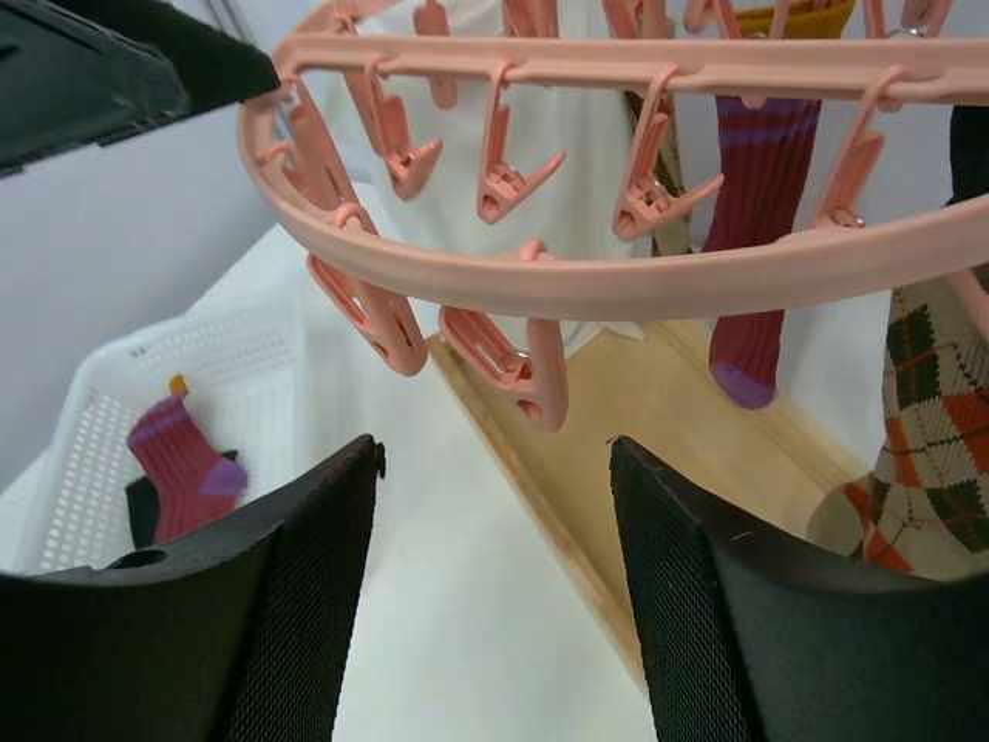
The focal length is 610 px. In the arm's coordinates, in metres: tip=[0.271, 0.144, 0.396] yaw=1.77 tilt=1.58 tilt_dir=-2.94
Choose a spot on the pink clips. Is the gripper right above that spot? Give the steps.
Pink clips: at (518, 364)
Going straight down, the gripper lands at: (612, 729)
Error right in the image ≈ 0.002 m
Error up in the image ≈ 0.044 m
Image right, in the arm's axes = (cos(yaw), sin(yaw)) = (cos(1.77), sin(1.77)) = (-0.198, 0.980)
Image up, in the arm's axes = (-sin(yaw), cos(yaw)) = (-0.980, -0.198)
Move = error right × image right + error up × image up = 0.002 × (-0.198, 0.980) + 0.044 × (-0.980, -0.198) = (-0.044, -0.007) m
Goal = tip + move = (0.271, 0.144) + (-0.044, -0.007) = (0.227, 0.137) m
Length of the move = √((-0.044)² + (-0.007)²) = 0.045 m
Lined up (within 0.02 m)? 0.045 ≥ 0.02, so no
